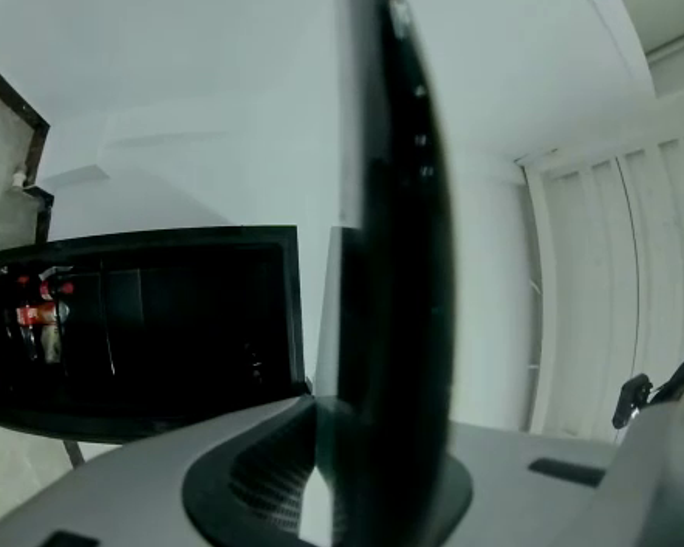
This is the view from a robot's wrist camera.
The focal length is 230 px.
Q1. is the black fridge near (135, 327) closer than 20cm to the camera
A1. No

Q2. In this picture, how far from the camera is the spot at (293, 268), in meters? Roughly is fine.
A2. Approximately 0.45m

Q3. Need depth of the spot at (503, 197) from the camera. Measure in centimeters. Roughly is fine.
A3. Approximately 129cm

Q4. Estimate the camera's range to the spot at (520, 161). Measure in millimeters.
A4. Approximately 1300mm

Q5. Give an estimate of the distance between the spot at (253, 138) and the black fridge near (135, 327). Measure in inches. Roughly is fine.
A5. Approximately 30in

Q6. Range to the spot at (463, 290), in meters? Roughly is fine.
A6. Approximately 1.19m

